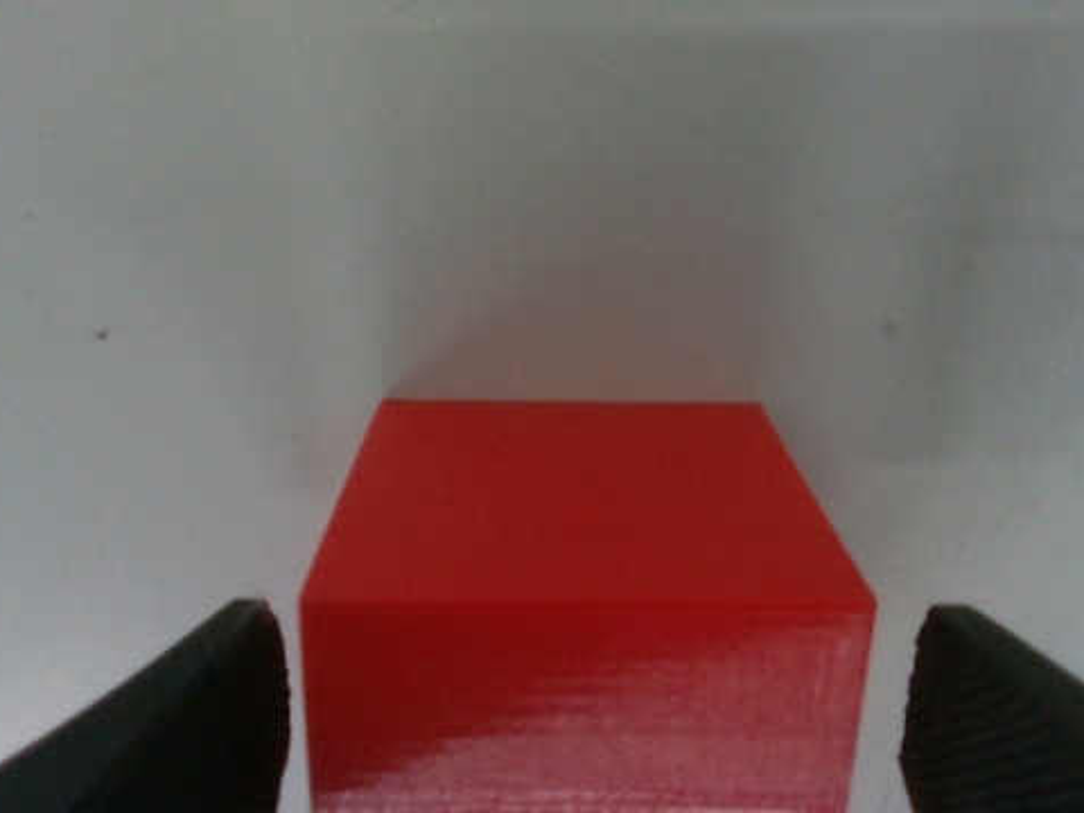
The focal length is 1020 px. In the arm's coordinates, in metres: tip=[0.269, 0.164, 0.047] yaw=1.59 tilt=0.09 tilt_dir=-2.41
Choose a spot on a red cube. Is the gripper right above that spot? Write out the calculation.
Red cube: pixel (588, 592)
Going straight down, the gripper lands at: (600, 677)
Error right in the image: about -0.002 m
Error up in the image: about 0.019 m
Image right, in the arm's axes = (cos(yaw), sin(yaw)) = (cos(1.59), sin(1.59)) = (-0.019, 1.000)
Image up, in the arm's axes = (-sin(yaw), cos(yaw)) = (-1.000, -0.019)
Move = error right * image right + error up * image up = -0.002 * (-0.019, 1.000) + 0.019 * (-1.000, -0.019) = (-0.019, -0.002) m
Target = tip + move = (0.269, 0.164) + (-0.019, -0.002) = (0.250, 0.162) m
Distance to move = sqrt((-0.019)^2 + (-0.002)^2) = 0.019 m
Lined up (within 0.02 m)? 0.019 < 0.02, so yes
